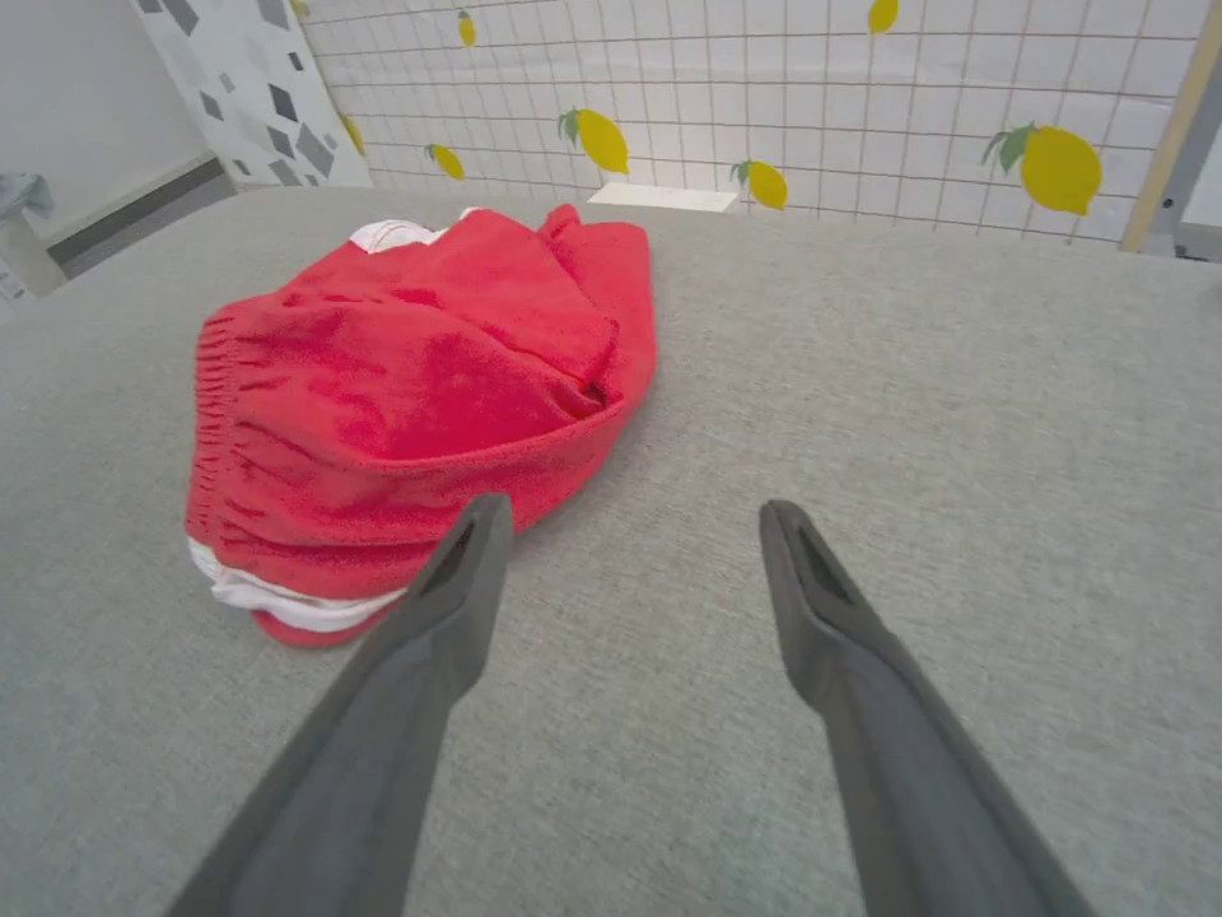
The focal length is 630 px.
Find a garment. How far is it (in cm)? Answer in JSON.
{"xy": [423, 380], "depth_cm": 20.7}
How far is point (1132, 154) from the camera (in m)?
0.56
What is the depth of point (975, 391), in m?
0.23
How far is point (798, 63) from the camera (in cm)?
65.9
